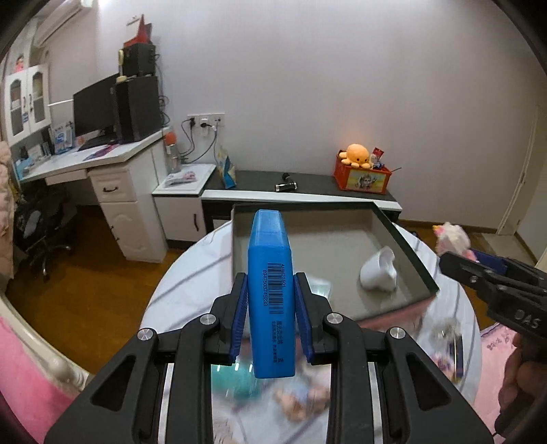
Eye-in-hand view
[INFO] depth of pixel x=219, y=401: 16.2 centimetres
[INFO] measured depth of pixel x=317, y=322: 8.0 centimetres
[INFO] nearer item, pixel x=96, y=243 vs pixel x=131, y=186: pixel x=131, y=186
[INFO] pixel x=271, y=339 depth estimate: 9.5 centimetres
[INFO] camera-to-pixel x=200, y=127 distance: 119.4 centimetres
[INFO] measured depth of pixel x=197, y=135: 122.8 centimetres
